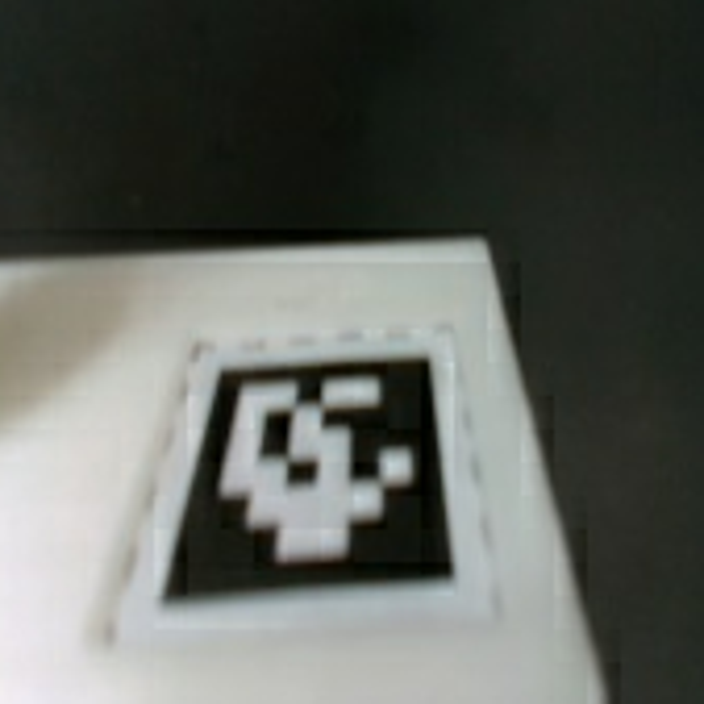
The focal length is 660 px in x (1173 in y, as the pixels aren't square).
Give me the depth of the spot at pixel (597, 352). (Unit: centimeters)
Seen from the camera, the spot at pixel (597, 352) lies at a depth of 13.4 centimeters.

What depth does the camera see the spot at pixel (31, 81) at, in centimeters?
From where the picture was taken, the spot at pixel (31, 81) is about 12.4 centimeters away.

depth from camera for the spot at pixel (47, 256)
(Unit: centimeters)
In this image, the depth of the spot at pixel (47, 256) is roughly 13.3 centimeters.

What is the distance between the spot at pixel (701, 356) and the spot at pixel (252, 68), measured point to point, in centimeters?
In the real scene, the spot at pixel (701, 356) and the spot at pixel (252, 68) are separated by 9.7 centimeters, point to point.

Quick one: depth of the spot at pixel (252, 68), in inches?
The camera sees the spot at pixel (252, 68) at a depth of 4.8 inches.

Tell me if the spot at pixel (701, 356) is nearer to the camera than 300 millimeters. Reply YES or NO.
YES

